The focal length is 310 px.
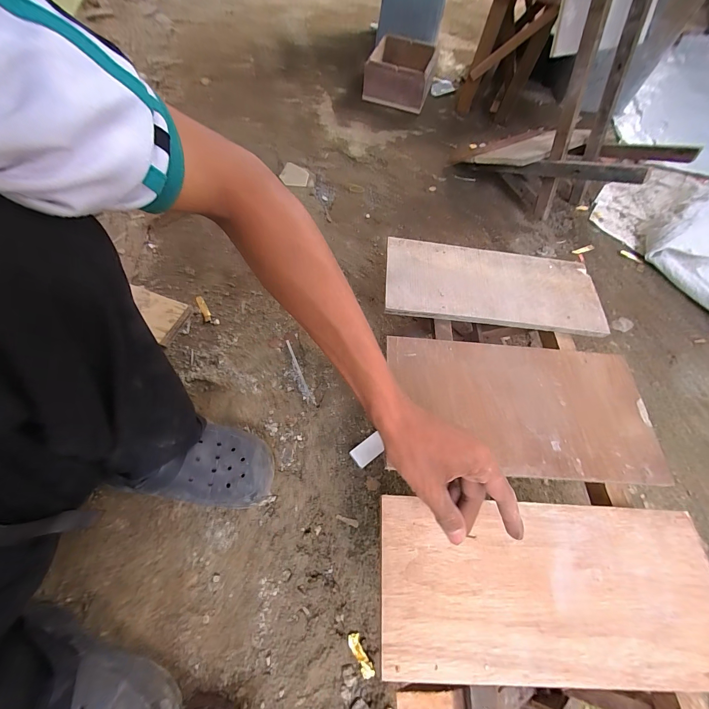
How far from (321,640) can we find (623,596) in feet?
1.256

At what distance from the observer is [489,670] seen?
277 millimetres

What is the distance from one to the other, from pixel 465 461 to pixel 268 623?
16.44 inches

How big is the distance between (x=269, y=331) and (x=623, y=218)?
3.419ft

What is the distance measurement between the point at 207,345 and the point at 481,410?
1.702 feet

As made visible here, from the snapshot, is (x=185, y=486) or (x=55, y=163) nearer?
(x=55, y=163)

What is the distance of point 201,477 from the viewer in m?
0.449

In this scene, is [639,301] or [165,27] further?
[165,27]

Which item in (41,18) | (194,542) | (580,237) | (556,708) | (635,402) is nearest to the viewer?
(41,18)

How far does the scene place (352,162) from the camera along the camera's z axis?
0.908 m

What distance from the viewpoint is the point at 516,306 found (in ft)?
1.574

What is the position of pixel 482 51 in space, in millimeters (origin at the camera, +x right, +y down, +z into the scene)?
(419, -990, 1002)

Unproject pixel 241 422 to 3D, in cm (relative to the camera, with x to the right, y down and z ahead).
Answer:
(-20.5, 12.4, 55.6)

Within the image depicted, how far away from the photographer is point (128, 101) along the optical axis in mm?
156

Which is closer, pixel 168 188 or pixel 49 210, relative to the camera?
pixel 49 210

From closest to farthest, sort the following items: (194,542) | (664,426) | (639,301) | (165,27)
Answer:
(194,542), (664,426), (639,301), (165,27)

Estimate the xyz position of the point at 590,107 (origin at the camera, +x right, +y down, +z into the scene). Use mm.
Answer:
(859, -899, 1117)

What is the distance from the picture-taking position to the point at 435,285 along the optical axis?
481 mm

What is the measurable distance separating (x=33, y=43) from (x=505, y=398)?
0.466m

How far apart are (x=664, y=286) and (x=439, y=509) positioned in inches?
36.00

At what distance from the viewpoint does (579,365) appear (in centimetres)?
43.1

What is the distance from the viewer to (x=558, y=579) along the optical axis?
1.027 ft

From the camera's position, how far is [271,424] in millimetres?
571
